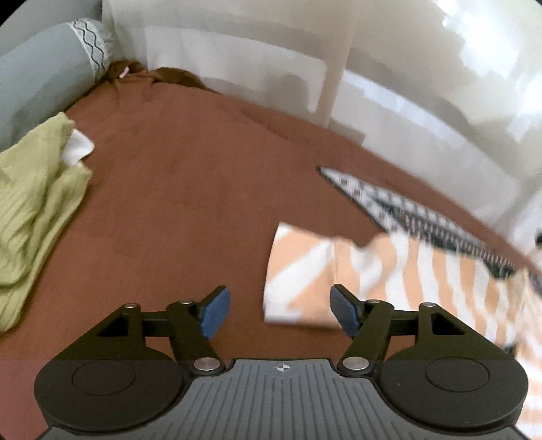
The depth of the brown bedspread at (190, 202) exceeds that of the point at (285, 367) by 163 millimetres.
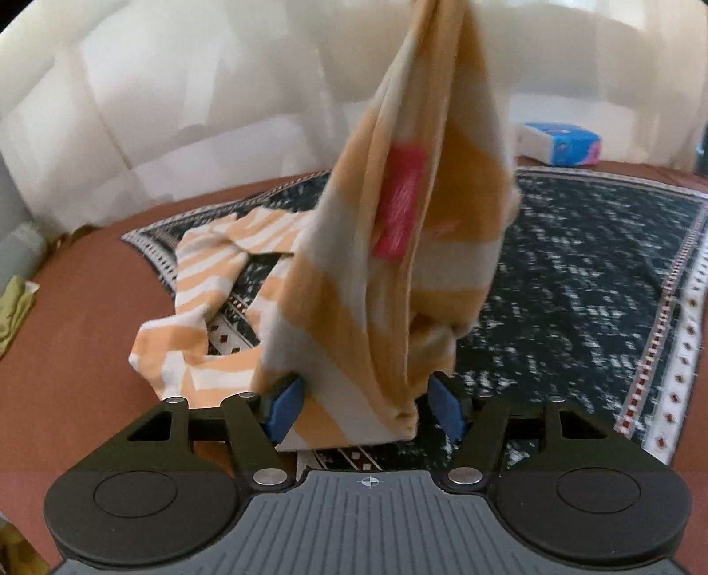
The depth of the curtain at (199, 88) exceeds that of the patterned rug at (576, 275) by 262 millimetres.
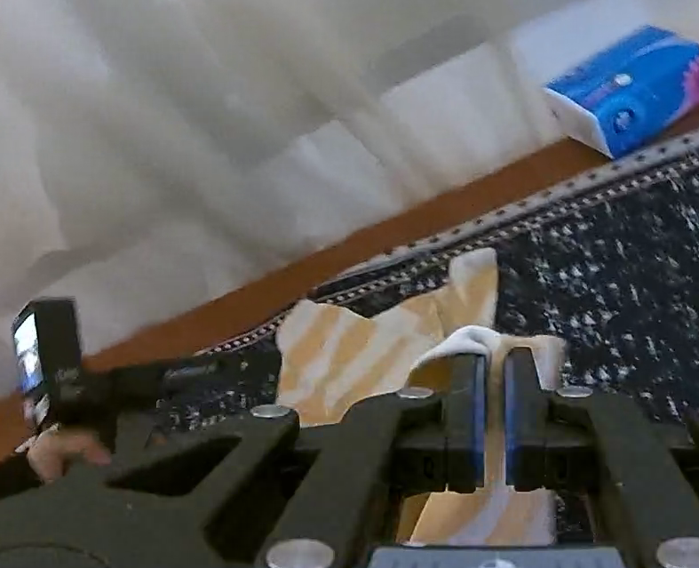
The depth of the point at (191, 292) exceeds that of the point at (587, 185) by 239 millimetres.
